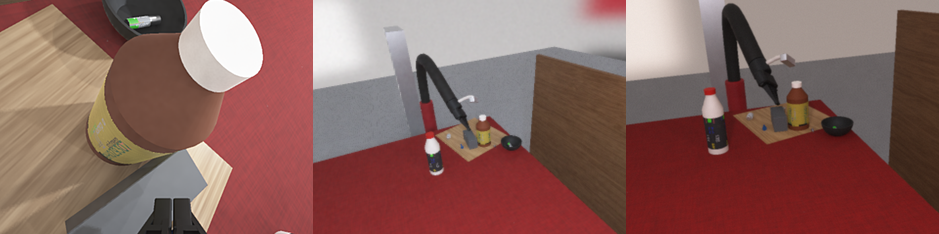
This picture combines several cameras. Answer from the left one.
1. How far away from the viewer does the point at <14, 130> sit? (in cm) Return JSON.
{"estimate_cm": 15.7}
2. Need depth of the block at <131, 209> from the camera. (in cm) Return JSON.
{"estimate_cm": 12.9}
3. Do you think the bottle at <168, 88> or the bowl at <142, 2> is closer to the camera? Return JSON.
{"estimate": "bottle"}
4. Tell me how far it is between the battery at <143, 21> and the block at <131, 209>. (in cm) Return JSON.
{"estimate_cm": 19.3}
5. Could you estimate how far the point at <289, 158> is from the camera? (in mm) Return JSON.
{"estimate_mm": 296}
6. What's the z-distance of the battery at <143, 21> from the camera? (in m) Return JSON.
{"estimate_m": 0.226}
